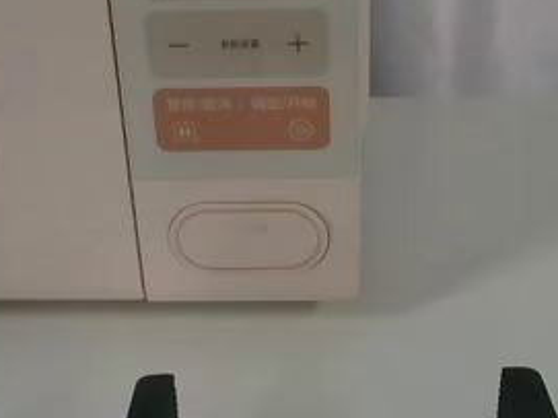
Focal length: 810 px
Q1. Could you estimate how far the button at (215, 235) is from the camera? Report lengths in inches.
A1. 11.6in

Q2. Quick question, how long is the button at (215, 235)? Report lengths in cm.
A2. 5.7cm

